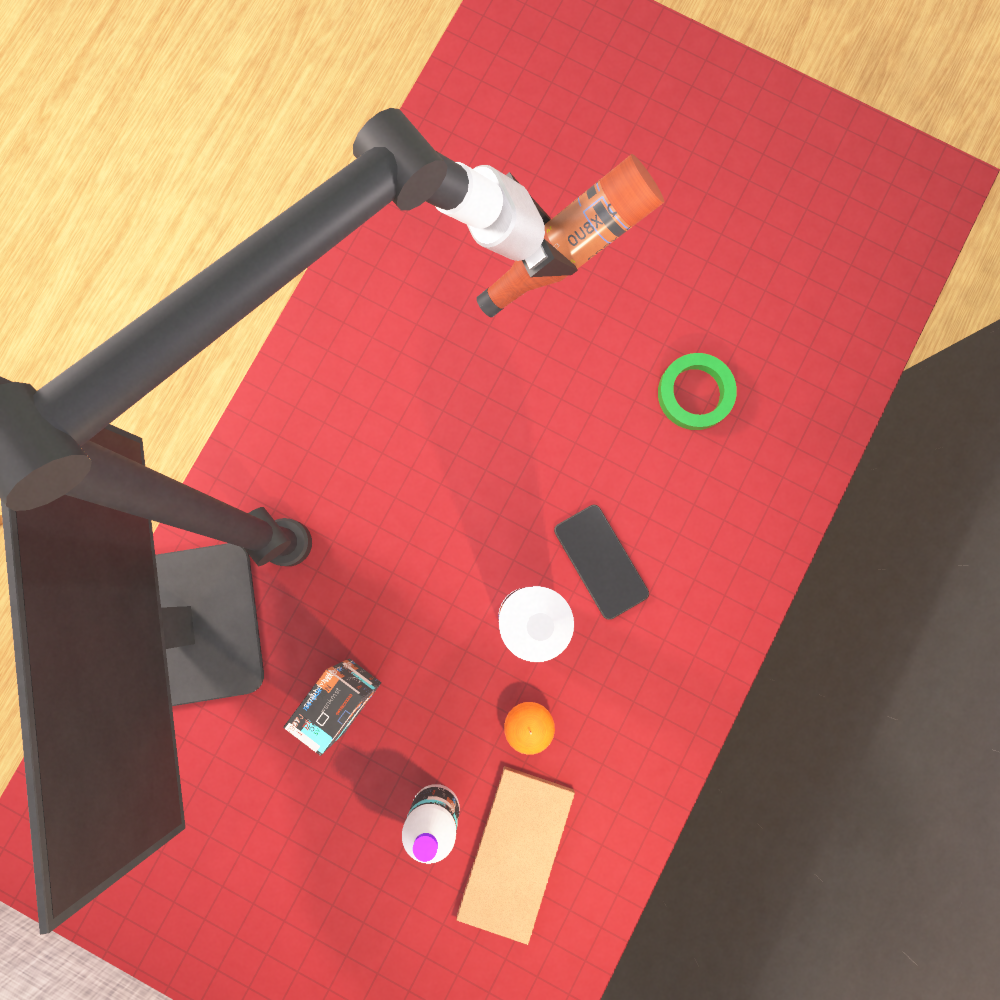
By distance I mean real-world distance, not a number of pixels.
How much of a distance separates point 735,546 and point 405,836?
61.4cm

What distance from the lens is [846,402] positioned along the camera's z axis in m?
1.213

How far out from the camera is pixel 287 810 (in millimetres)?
1140

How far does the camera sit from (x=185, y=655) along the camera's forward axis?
115.4 cm

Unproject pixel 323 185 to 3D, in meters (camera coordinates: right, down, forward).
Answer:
(-0.132, -0.235, 0.598)

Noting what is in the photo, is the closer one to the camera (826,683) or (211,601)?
(211,601)

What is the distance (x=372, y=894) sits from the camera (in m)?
1.128

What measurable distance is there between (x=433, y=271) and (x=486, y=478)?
0.332 metres

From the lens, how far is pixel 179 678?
115.0cm

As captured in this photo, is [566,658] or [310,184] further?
[310,184]

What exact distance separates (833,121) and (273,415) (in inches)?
38.95

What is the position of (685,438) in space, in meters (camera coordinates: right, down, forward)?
(0.279, -0.093, 1.205)

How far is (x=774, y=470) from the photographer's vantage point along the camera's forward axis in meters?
1.200

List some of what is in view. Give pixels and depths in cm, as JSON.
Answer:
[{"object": "bottle", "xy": [431, 824], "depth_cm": 99.8}]

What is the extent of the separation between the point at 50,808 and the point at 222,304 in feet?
1.652

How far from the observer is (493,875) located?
1112 millimetres

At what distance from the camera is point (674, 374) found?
1191 millimetres

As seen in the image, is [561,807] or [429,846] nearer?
[429,846]
